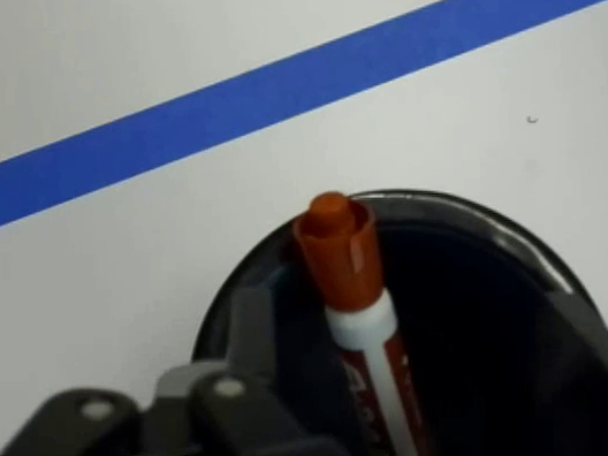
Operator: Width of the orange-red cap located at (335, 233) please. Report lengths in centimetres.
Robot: 1.7 cm.
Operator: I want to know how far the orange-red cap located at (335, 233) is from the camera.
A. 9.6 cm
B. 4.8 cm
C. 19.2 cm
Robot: C. 19.2 cm
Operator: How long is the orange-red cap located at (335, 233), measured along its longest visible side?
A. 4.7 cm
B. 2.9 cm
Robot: B. 2.9 cm
